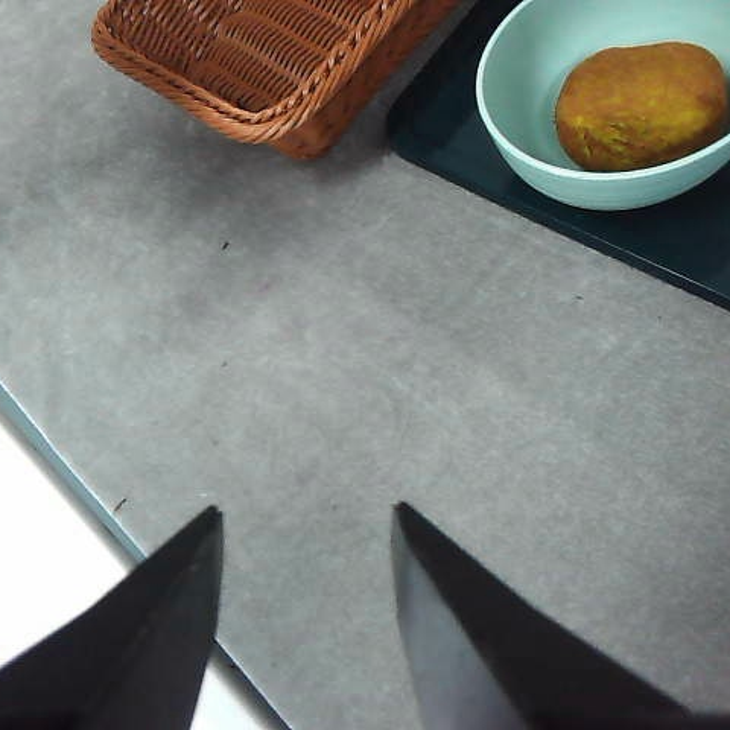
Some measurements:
Move the jaws to point at the golden fruit at (642,102): how far each way?
a. left: 14 centimeters / up: 7 centimeters
b. right: 14 centimeters / down: 7 centimeters
c. left: 14 centimeters / down: 7 centimeters
d. right: 14 centimeters / up: 7 centimeters
d
Tell me whether the jaws would still fall short of the golden fruit at (642,102) once pushed 34 centimeters along their axis.
a. Yes
b. No
b
